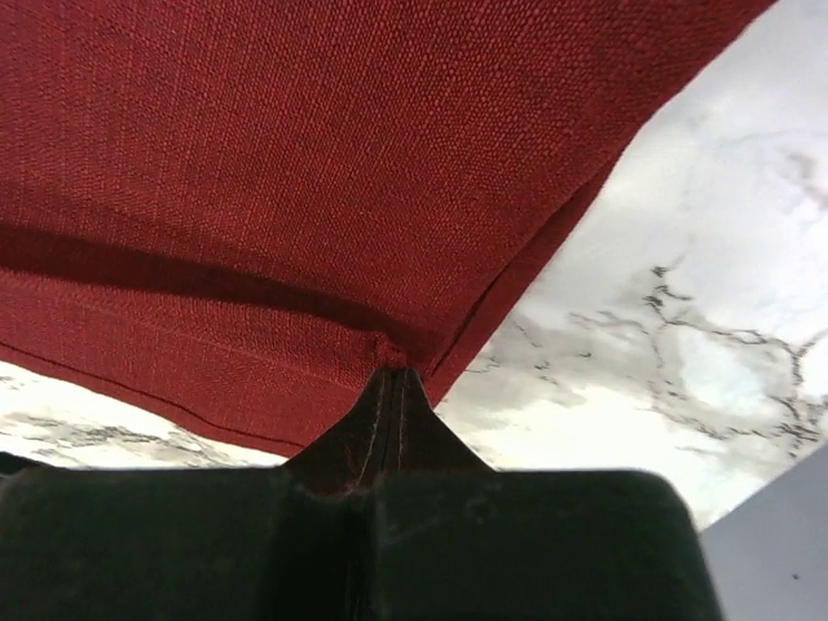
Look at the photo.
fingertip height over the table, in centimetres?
1.9 cm.
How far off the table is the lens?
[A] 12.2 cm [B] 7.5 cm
[A] 12.2 cm
